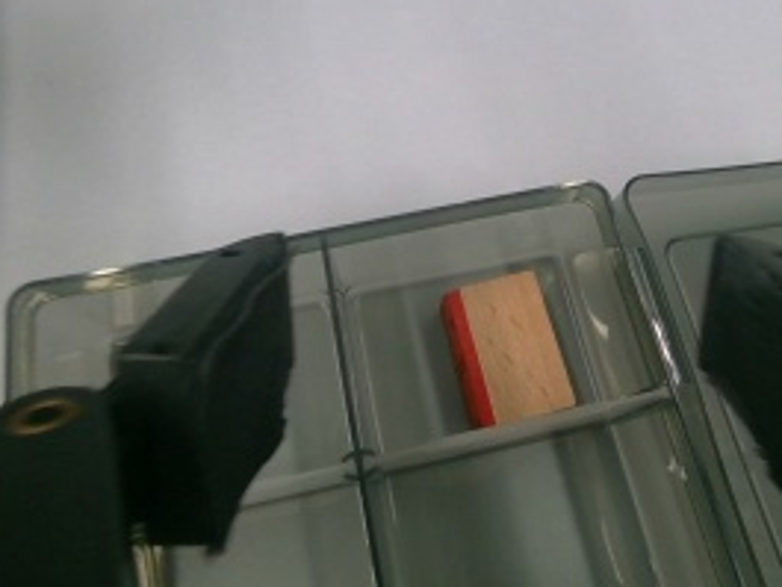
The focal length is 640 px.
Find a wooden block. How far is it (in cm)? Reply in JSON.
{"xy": [506, 349], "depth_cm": 15.6}
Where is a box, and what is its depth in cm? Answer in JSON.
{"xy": [609, 491], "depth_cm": 15.9}
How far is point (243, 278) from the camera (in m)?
0.083
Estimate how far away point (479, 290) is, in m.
0.160
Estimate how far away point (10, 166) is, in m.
0.185
